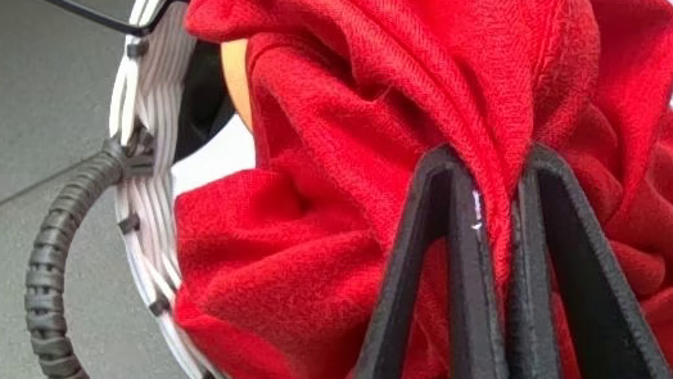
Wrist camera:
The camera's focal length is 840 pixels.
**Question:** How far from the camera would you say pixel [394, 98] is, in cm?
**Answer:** 14.9cm

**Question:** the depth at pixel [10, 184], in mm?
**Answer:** 694mm

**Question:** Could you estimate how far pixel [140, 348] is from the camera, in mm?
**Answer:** 704mm

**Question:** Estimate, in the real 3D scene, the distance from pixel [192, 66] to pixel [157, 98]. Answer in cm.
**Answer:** 2.6cm

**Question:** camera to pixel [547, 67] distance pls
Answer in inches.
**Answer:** 5.4in

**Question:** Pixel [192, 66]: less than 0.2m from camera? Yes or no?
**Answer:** No

